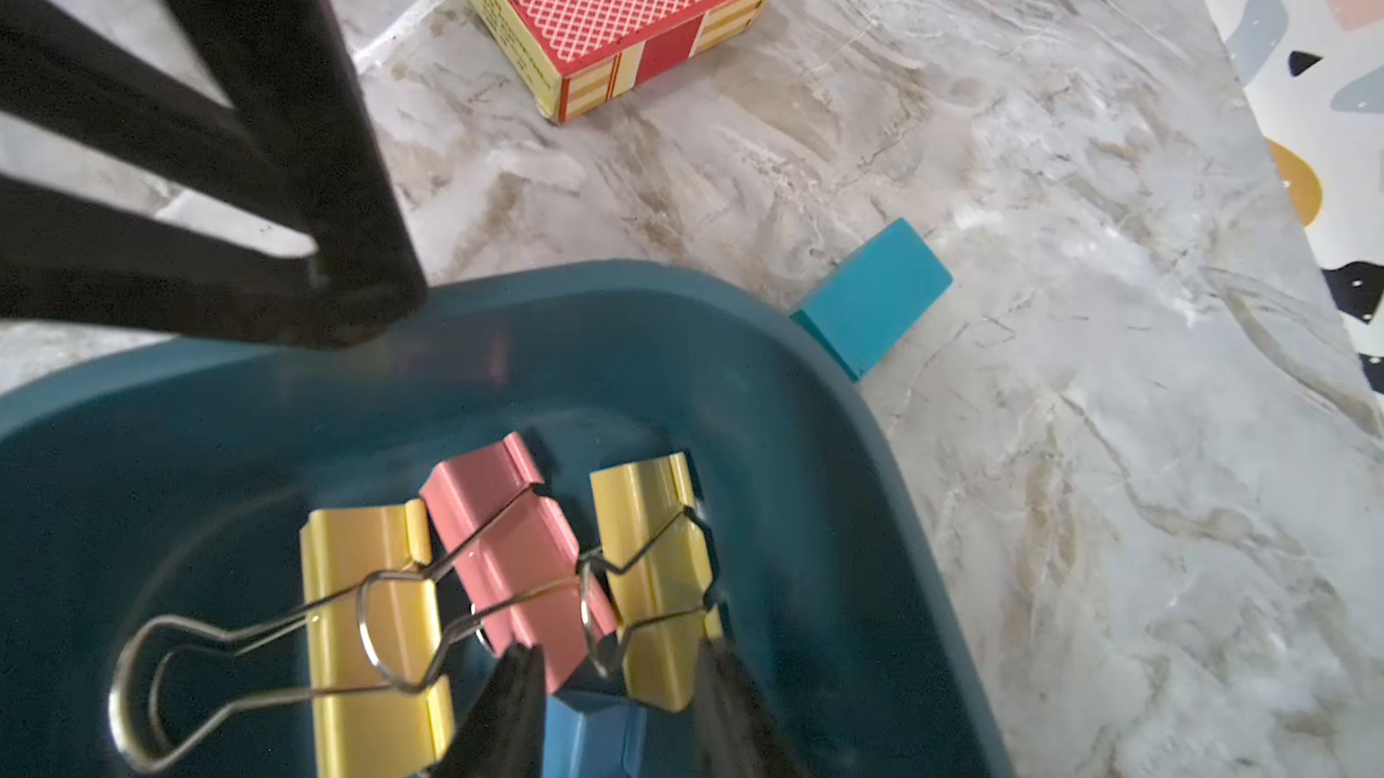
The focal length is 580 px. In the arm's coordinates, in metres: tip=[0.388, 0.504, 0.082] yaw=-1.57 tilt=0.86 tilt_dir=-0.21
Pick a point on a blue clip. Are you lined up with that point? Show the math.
Blue clip: at (590, 755)
Where the gripper would land if lowered vertically: (584, 645)
Gap right in the image ≈ 0.002 m
Gap up in the image ≈ -0.019 m
Image right, in the arm's axes = (cos(yaw), sin(yaw)) = (cos(-1.57), sin(-1.57)) = (0.001, -1.000)
Image up, in the arm's axes = (-sin(yaw), cos(yaw)) = (1.000, 0.001)
Move = gap right × image right + gap up × image up = 0.002 × (0.001, -1.000) + (-0.019) × (1.000, 0.001) = (-0.019, -0.002) m
Goal = tip + move = (0.388, 0.504) + (-0.019, -0.002) = (0.369, 0.502) m
Length of the move = √((-0.019)² + (-0.002)²) = 0.019 m
Lined up (within 0.02 m)? 0.019 < 0.02, so yes
